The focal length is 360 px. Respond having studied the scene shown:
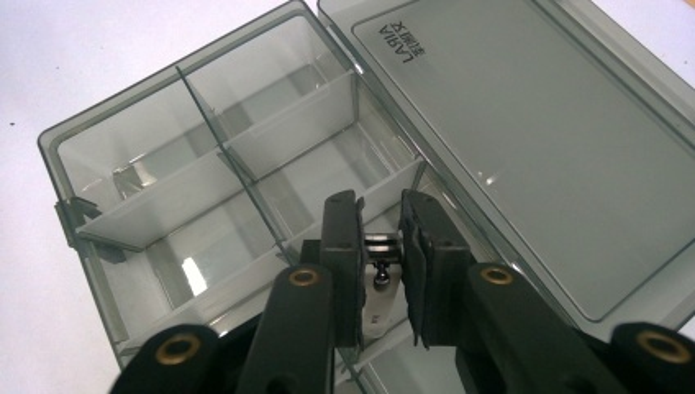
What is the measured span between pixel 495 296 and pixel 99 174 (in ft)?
0.620

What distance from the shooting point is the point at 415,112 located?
6.99 inches

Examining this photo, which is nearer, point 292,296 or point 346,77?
point 292,296

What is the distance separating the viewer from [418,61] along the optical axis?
0.185 m

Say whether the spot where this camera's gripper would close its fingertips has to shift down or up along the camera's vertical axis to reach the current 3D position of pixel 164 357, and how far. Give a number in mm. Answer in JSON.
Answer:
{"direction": "down", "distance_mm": 17}

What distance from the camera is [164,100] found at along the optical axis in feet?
0.542

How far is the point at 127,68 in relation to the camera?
0.207m

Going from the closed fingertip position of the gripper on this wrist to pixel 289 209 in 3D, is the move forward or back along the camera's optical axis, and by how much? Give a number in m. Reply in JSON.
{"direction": "forward", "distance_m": 0.063}

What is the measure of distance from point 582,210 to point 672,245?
38 millimetres

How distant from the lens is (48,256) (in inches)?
6.85

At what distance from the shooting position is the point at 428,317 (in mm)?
77

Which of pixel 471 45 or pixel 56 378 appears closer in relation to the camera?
pixel 56 378

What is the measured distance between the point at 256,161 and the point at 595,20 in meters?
0.196

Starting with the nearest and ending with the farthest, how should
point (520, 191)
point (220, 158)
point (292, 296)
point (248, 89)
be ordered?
point (292, 296), point (220, 158), point (520, 191), point (248, 89)

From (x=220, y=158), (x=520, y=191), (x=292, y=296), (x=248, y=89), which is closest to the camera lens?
(x=292, y=296)

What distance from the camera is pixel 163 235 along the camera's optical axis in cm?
17.2

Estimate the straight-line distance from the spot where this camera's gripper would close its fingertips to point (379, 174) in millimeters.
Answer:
69

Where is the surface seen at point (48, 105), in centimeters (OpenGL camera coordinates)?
(-17.0, 5.2, -20.1)

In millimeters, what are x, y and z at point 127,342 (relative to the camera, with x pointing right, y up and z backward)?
(-76, -50, -123)

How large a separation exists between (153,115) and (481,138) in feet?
0.519

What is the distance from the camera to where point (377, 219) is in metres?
0.171

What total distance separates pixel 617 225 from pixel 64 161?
9.62 inches

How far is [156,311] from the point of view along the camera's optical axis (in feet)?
0.527

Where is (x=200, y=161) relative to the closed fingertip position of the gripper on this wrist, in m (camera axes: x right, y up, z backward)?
(-0.067, 0.020, -0.029)

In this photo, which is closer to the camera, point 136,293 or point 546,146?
point 136,293

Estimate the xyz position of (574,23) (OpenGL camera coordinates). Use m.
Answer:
(0.124, 0.095, -0.193)

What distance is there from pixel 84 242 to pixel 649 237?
237 millimetres
